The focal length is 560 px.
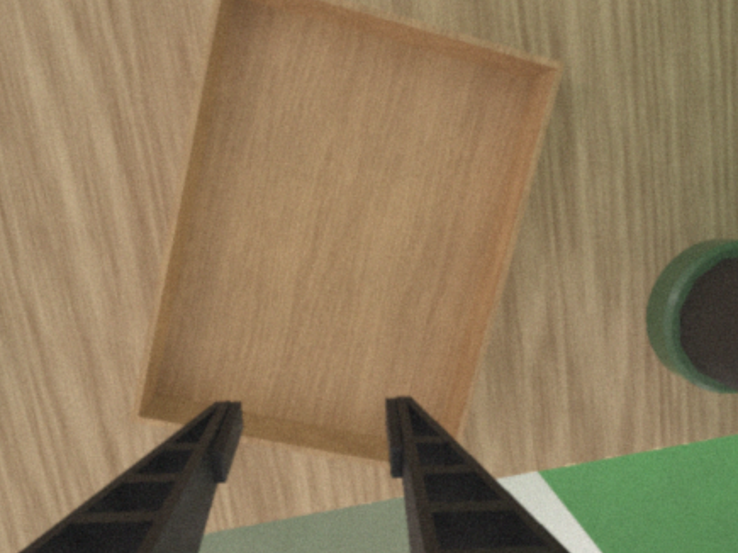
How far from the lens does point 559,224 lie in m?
0.322

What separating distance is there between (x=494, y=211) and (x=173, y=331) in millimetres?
189

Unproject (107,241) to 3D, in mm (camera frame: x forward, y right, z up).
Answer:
(300, -139, 19)

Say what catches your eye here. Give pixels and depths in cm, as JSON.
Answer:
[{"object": "tray", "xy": [338, 219], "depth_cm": 30.7}]

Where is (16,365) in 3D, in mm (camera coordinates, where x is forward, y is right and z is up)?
(305, -191, -48)

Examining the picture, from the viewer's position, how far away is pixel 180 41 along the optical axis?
11.34 inches

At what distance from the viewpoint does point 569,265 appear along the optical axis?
0.327 metres

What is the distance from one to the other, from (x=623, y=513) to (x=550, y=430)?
103.2 cm

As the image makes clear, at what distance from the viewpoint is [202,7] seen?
0.287 meters

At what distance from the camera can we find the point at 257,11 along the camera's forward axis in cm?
28.6

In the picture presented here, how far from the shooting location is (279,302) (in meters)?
0.310

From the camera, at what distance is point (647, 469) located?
46.42 inches

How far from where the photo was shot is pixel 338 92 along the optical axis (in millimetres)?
296

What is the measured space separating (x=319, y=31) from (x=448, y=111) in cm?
7.9
